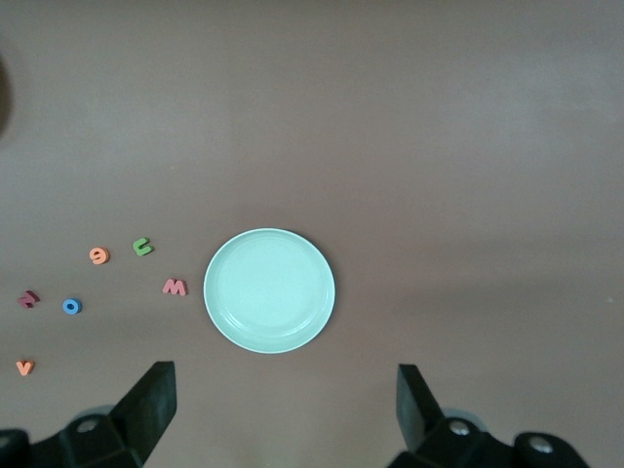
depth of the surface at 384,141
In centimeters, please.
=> 55.3 cm
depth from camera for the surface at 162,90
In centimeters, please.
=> 54.3 cm
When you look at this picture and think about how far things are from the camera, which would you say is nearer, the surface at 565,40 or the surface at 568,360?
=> The surface at 565,40
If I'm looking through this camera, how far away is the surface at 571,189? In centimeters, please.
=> 56.1 cm
